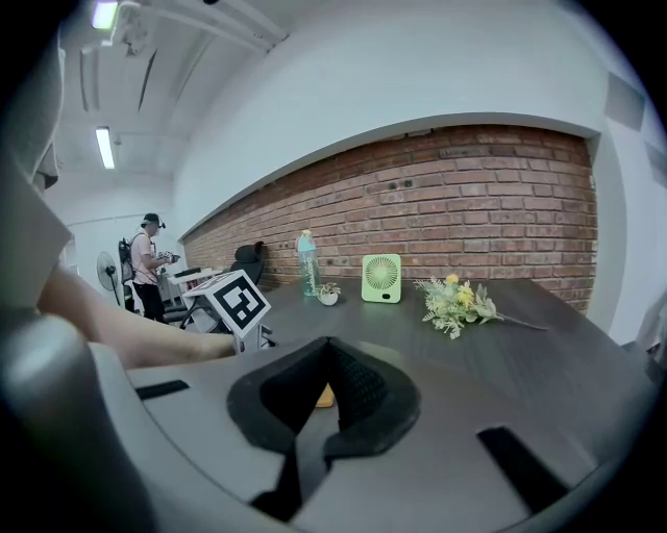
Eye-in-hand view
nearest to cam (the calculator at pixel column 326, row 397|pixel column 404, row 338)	the calculator at pixel column 326, row 397
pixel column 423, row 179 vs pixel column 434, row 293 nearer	pixel column 434, row 293
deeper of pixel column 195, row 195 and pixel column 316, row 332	pixel column 195, row 195
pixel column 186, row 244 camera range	2791 mm
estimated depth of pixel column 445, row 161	527 mm
